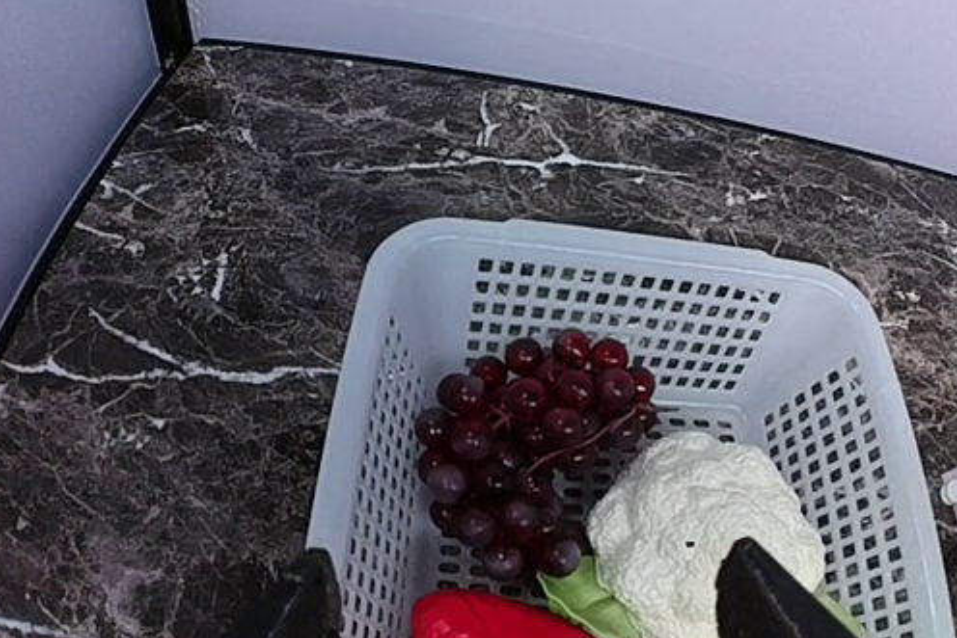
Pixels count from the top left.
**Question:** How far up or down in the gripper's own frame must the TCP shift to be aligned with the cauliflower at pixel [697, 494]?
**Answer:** down 13.4 centimeters

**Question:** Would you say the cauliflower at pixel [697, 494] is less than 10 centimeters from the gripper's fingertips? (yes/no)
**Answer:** no

